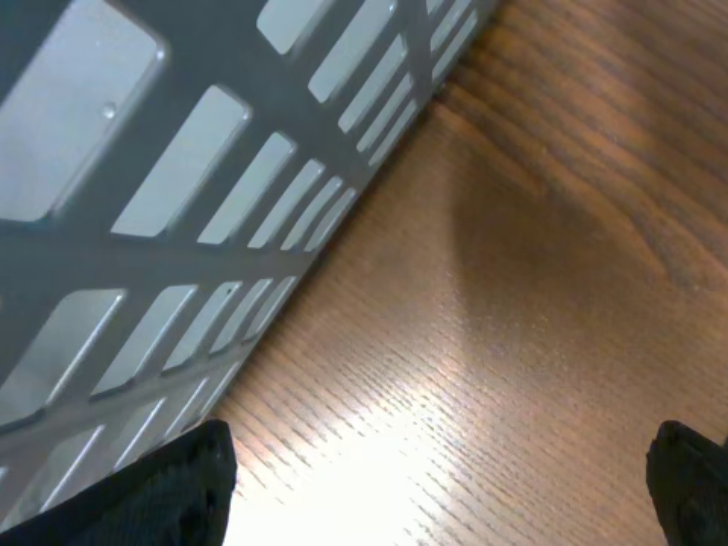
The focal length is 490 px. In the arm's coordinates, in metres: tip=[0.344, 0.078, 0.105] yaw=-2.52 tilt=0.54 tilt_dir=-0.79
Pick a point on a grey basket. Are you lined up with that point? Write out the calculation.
Grey basket: at (90, 187)
Where the gripper would land: (461, 374)
Offset right in the image ≈ -0.054 m
Offset up in the image ≈ 0.046 m
Image right, in the arm's axes = (cos(yaw), sin(yaw)) = (cos(-2.52), sin(-2.52)) = (-0.813, -0.582)
Image up, in the arm's axes = (-sin(yaw), cos(yaw)) = (0.582, -0.813)
Move = offset right × image right + offset up × image up = -0.054 × (-0.813, -0.582) + 0.046 × (0.582, -0.813) = (0.071, -0.006) m
Target = tip + move = (0.344, 0.078) + (0.071, -0.006) = (0.415, 0.072) m
Distance to move = √(0.071² + (-0.006)²) = 0.071 m
Lined up (within 0.02 m)? 0.071 ≥ 0.02, so no
